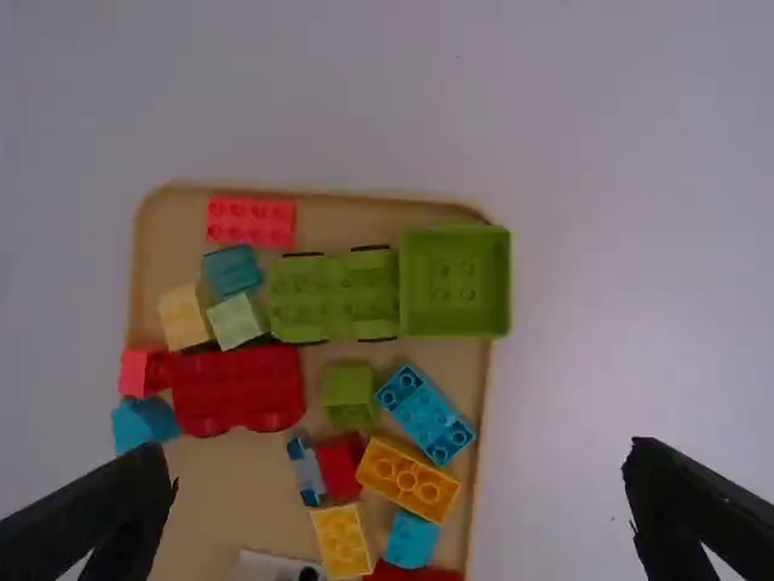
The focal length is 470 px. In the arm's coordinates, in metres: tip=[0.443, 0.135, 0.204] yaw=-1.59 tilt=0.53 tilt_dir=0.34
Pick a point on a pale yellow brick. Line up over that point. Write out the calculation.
Pale yellow brick: at (344, 541)
Going straight down, the gripper lands at: (468, 359)
Gap right in the picture ≈ -0.082 m
Gap up in the picture ≈ -0.122 m
Picture right, in the arm's axes = (cos(yaw), sin(yaw)) = (cos(-1.59), sin(-1.59)) = (-0.019, -1.000)
Picture up, in the arm's axes = (-sin(yaw), cos(yaw)) = (1.000, -0.019)
Move = gap right × picture right + gap up × picture up = -0.082 × (-0.019, -1.000) + (-0.122) × (1.000, -0.019) = (-0.120, 0.084) m
New position = tip + move = (0.443, 0.135) + (-0.120, 0.084) = (0.323, 0.219) m
Distance to move = √((-0.120)² + 0.084²) = 0.146 m
Lined up before the move (within 0.02 m)? 0.146 ≥ 0.02, so no
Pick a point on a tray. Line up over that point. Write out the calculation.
Tray: at (478, 419)
Going straight down, the gripper lands at: (468, 359)
Gap right in the picture ≈ 0.006 m
Gap up in the picture ≈ -0.041 m
Picture right, in the arm's axes = (cos(yaw), sin(yaw)) = (cos(-1.59), sin(-1.59)) = (-0.019, -1.000)
Picture up, in the arm's axes = (-sin(yaw), cos(yaw)) = (1.000, -0.019)
Move = gap right × picture right + gap up × picture up = 0.006 × (-0.019, -1.000) + (-0.041) × (1.000, -0.019) = (-0.041, -0.005) m
New position = tip + move = (0.443, 0.135) + (-0.041, -0.005) = (0.402, 0.130) m
Distance to move = √((-0.041)² + (-0.005)²) = 0.041 m
Lined up before the move (within 0.02 m)? 0.041 ≥ 0.02, so no
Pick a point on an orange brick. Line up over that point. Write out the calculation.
Orange brick: at (409, 477)
Going straight down, the gripper lands at: (468, 359)
Gap right in the picture ≈ -0.037 m
Gap up in the picture ≈ -0.075 m
Picture right, in the arm's axes = (cos(yaw), sin(yaw)) = (cos(-1.59), sin(-1.59)) = (-0.019, -1.000)
Picture up, in the arm's axes = (-sin(yaw), cos(yaw)) = (1.000, -0.019)
Move = gap right × picture right + gap up × picture up = -0.037 × (-0.019, -1.000) + (-0.075) × (1.000, -0.019) = (-0.074, 0.038) m
New position = tip + move = (0.443, 0.135) + (-0.074, 0.038) = (0.369, 0.173) m
Distance to move = √((-0.074)² + 0.038²) = 0.083 m
Lined up before the move (within 0.02 m)? 0.083 ≥ 0.02, so no
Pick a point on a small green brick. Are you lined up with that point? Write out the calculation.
Small green brick: at (348, 396)
Going straight down, the gripper lands at: (468, 359)
Gap right in the picture ≈ -0.075 m
Gap up in the picture ≈ -0.022 m
Picture right, in the arm's axes = (cos(yaw), sin(yaw)) = (cos(-1.59), sin(-1.59)) = (-0.019, -1.000)
Picture up, in the arm's axes = (-sin(yaw), cos(yaw)) = (1.000, -0.019)
Move = gap right × picture right + gap up × picture up = -0.075 × (-0.019, -1.000) + (-0.022) × (1.000, -0.019) = (-0.021, 0.075) m
New position = tip + move = (0.443, 0.135) + (-0.021, 0.075) = (0.422, 0.210) m
Distance to move = √((-0.021)² + 0.075²) = 0.078 m
Lined up (within 0.02 m)? 0.078 ≥ 0.02, so no
